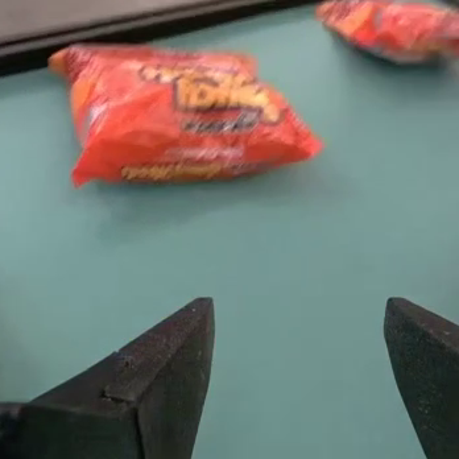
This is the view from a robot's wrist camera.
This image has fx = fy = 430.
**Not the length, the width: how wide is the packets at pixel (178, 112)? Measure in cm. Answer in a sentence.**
The width across the packets at pixel (178, 112) works out to 14 cm.

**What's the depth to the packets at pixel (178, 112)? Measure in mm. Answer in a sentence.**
Measured from the camera, the packets at pixel (178, 112) is 246 mm away.

